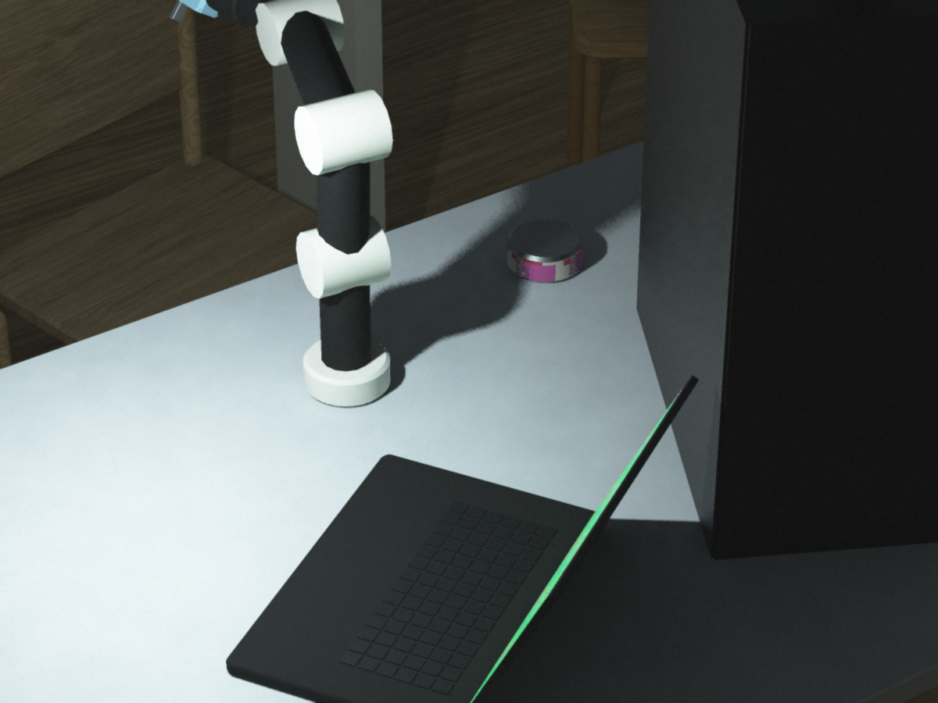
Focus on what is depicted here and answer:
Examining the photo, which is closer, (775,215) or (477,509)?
(775,215)

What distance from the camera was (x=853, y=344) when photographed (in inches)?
106.14

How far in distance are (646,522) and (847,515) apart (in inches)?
8.00

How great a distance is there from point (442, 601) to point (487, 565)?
0.225ft

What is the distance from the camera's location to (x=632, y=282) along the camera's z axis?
3.223 m

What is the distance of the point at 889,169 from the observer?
258.5cm

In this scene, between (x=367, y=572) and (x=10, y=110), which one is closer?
(x=367, y=572)

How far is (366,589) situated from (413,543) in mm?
82

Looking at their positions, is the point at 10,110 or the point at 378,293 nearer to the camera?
the point at 378,293

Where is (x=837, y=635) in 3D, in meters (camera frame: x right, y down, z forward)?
(0.351, 0.270, 2.740)

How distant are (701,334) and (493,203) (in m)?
0.612

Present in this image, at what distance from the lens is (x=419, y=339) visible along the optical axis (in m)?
3.133

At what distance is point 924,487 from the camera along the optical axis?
2809 mm

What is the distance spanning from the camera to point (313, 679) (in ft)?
8.765

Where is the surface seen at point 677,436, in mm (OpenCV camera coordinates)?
(215, 88, 2975)

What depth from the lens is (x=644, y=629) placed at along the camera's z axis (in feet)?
9.010

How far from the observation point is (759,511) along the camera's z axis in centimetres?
280.1
